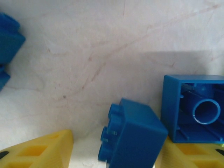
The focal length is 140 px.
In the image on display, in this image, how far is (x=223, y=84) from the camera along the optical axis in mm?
73

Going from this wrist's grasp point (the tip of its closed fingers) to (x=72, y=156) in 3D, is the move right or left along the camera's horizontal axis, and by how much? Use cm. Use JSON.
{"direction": "left", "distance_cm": 2.7}

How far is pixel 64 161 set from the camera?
0.077 m

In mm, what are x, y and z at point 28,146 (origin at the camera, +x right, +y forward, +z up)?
(-41, 68, -31)

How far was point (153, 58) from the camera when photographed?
82mm

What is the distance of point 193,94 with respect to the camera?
69 mm

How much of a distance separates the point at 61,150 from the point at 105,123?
0.031 m

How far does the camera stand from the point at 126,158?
61mm

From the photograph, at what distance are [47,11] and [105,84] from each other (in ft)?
0.175

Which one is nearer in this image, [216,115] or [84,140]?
[216,115]

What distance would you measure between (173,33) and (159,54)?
1.4 centimetres

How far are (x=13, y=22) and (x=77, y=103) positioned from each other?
0.055 meters

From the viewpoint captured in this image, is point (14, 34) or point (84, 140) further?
point (84, 140)

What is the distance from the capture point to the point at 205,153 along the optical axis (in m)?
0.061

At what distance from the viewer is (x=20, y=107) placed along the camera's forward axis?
9.0 cm

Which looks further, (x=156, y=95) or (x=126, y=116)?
(x=156, y=95)

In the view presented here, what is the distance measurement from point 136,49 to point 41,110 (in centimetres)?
7.2

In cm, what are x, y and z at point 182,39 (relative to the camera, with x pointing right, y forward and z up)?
(4.3, 8.0, 2.6)

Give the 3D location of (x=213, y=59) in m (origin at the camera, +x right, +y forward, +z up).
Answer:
(0.062, 0.082, 0.015)

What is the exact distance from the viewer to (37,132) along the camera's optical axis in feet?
0.307

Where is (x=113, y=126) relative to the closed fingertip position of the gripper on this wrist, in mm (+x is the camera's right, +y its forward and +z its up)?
(1, -31, 16)

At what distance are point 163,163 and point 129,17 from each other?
8.1 cm

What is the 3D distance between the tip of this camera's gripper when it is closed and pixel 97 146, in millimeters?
13

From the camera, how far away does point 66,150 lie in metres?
0.080
